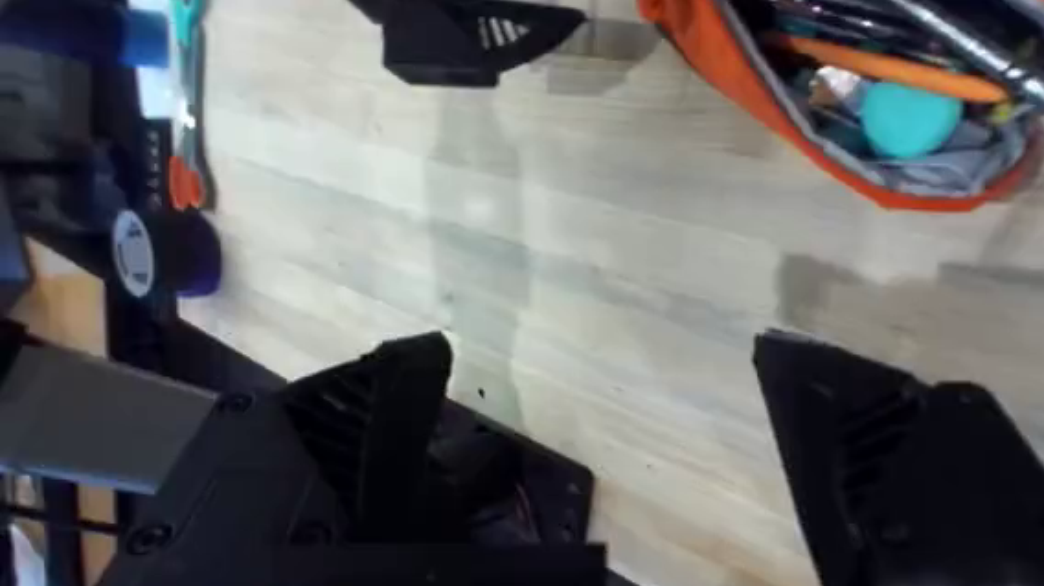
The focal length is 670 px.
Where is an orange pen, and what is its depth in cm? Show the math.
Location: (883, 65)
Opposite edges: (786, 44), (1006, 96)
Apparent size = sqrt((1006 - 786)**2 + (96 - 44)**2) = 226 px
Actual size ~ 10.0 cm
Depth = focal length * actual size / apparent size = 670 * 10.0 / 226 = 29.6 cm
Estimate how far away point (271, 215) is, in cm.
69.6
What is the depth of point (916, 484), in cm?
11.6
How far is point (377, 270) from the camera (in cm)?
61.0
